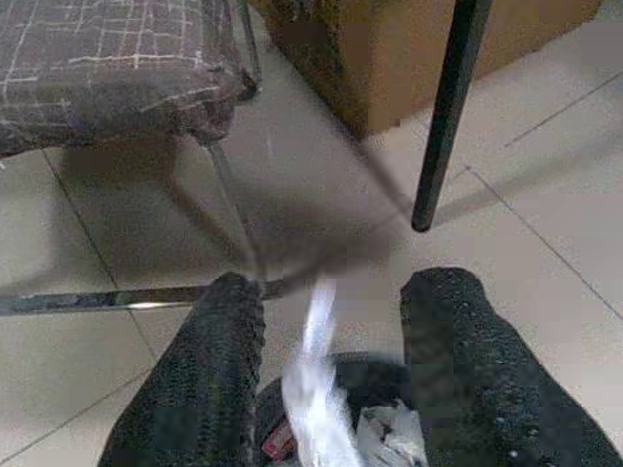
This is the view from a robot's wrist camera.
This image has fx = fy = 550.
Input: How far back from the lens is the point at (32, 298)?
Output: 70.6 centimeters
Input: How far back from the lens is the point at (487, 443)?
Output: 6.3 centimeters
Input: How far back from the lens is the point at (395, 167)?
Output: 78.7 centimeters
